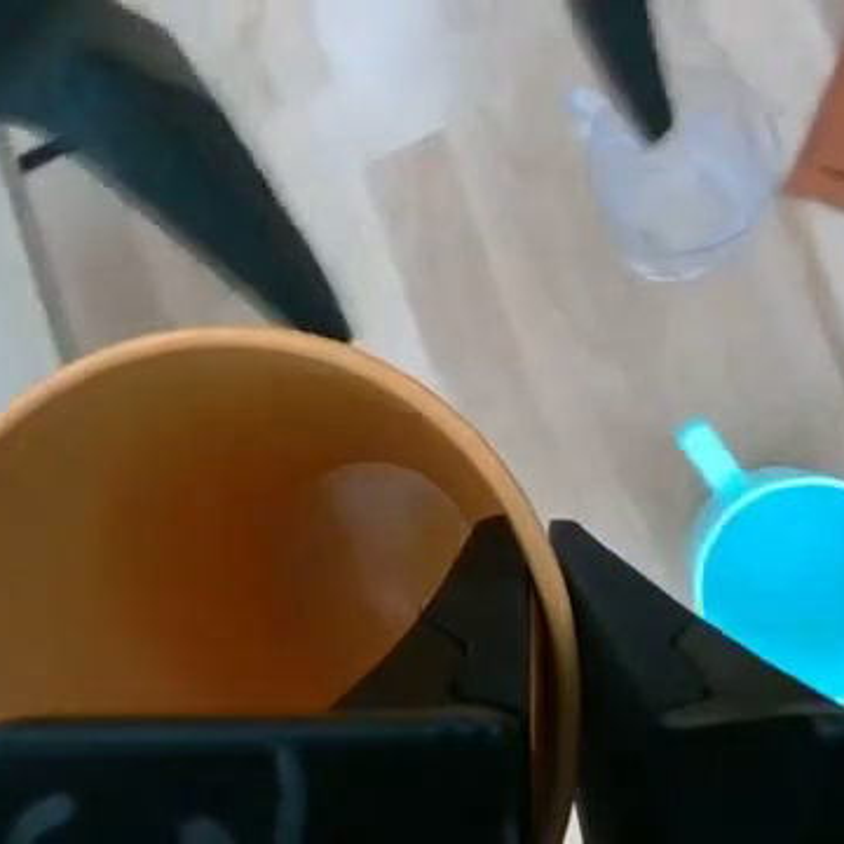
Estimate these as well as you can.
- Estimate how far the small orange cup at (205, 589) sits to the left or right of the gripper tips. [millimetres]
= left 58
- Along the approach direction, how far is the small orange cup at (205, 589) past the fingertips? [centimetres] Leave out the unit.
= 2.4
